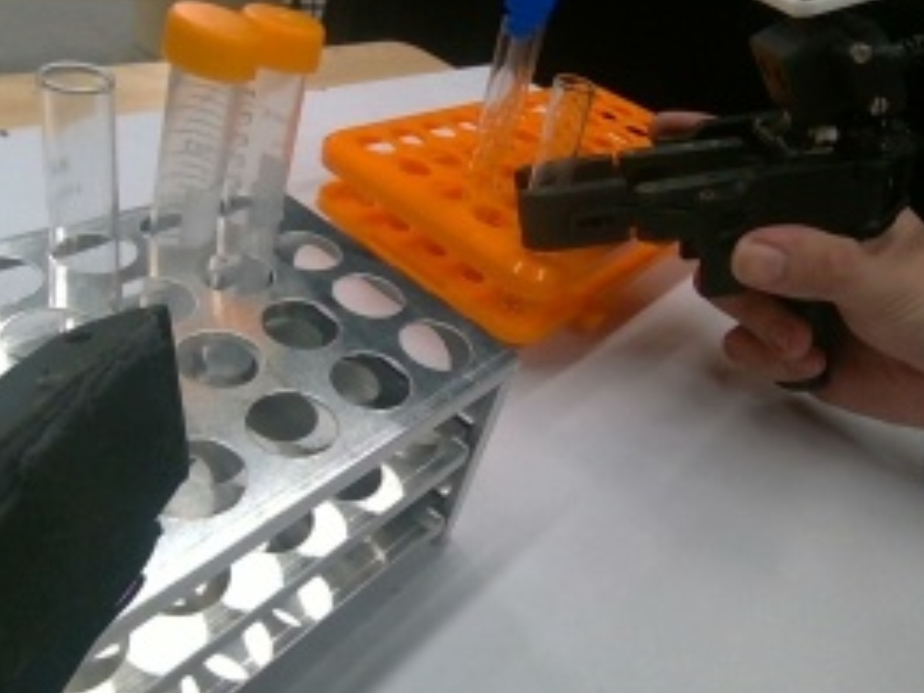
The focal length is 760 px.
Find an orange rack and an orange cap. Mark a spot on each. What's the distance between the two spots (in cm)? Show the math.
Orange rack: pixel (397, 197), depth ≈ 31.2 cm
Orange cap: pixel (211, 36), depth ≈ 16.6 cm
Difference in the image plane ≈ 2.9 cm
Depth difference = 31.2 - 16.6 = 14.6 cm
Straight-line distance = √(difference in the image plane² + depth difference²) = √(2.9² + 14.6²) = 14.9 cm
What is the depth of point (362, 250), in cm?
21.5
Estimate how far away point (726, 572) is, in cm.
25.7
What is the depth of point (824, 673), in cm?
23.4
